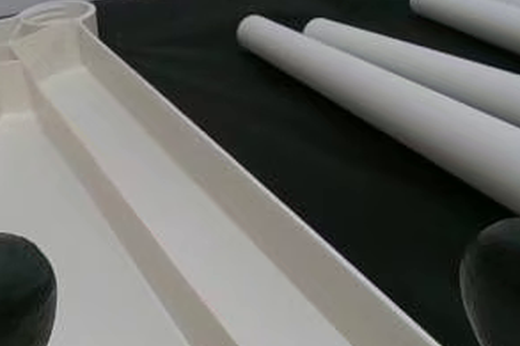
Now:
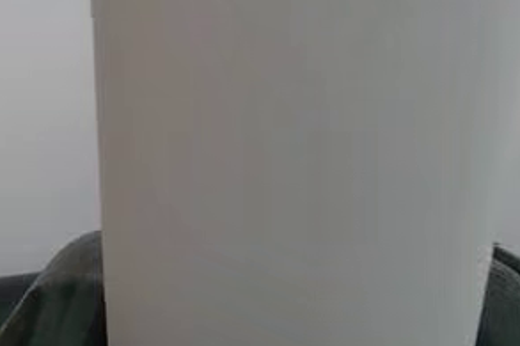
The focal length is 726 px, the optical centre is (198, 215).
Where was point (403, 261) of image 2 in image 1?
out of view
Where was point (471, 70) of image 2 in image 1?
out of view
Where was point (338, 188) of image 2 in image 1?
out of view
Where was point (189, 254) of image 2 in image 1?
out of view
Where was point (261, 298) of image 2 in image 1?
out of view
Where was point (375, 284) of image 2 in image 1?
out of view
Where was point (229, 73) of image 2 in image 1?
out of view
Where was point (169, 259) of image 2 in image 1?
out of view
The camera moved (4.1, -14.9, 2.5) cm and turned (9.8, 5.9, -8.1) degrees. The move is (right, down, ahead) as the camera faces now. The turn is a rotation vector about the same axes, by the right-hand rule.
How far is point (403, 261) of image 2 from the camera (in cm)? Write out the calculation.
Same point in image 1: out of view, so can't triangulate
Depth ≈ 5.5 cm
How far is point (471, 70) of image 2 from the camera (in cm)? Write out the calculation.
Same point in image 1: out of view, so can't triangulate
Depth ≈ 5.4 cm
